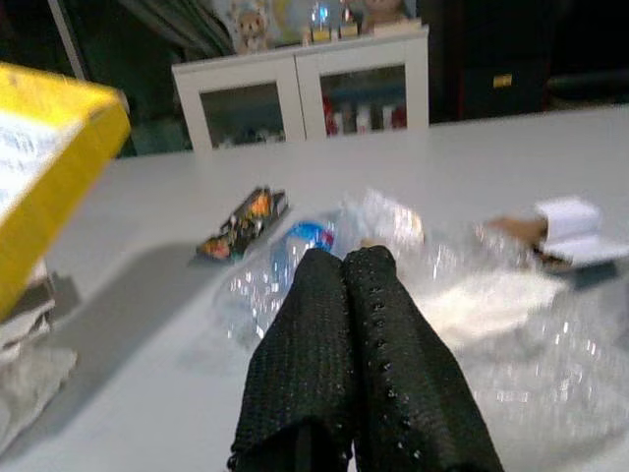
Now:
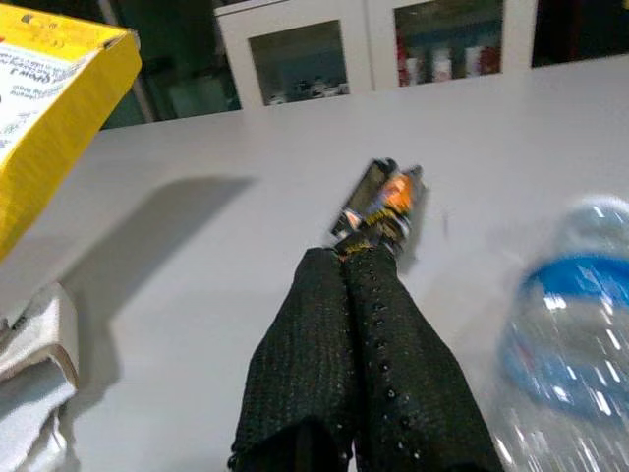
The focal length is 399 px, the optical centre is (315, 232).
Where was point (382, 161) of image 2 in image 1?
[261, 191]
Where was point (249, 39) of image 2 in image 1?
[200, 94]
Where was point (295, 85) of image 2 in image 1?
[242, 130]
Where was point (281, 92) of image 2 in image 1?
[230, 137]
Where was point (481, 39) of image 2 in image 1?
[391, 101]
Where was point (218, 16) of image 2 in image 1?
[175, 73]
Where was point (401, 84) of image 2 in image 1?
[328, 133]
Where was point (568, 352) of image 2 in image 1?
[276, 260]
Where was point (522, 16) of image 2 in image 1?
[419, 86]
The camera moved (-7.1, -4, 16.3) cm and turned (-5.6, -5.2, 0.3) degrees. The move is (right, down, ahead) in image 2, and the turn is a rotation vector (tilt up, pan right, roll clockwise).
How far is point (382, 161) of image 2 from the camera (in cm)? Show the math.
Same point in image 1: (261, 191)
Lens distortion: small
Without the rotation = (261, 191) rotated by (5.6, 5.2, -0.3) degrees = (297, 152)
Disparity in x = 297 - 382 = -85 px
Pixels from centre = 297 - 315 = -18 px
Depth = (focal length * move right - pixels from centre * move ahead) / disparity = (399 * (-7.1) - (-18) * 16.3) / (-85) = (-2832.9 - (-293.4)) / (-85) = -2539.5 / (-85) = 29.9 cm
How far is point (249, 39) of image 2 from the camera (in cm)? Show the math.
Same point in image 1: (200, 94)
Lens distortion: small
Without the rotation = (200, 94) rotated by (5.6, 5.2, -0.3) degrees = (234, 53)
Disparity in x = 234 - 249 = -15 px
Pixels from centre = 234 - 315 = -81 px
Depth = (focal length * move right - pixels from centre * move ahead) / disparity = (399 * (-7.1) - (-81) * 16.3) / (-15) = (-2832.9 - (-1320.3)) / (-15) = -1512.6 / (-15) = 100.8 cm
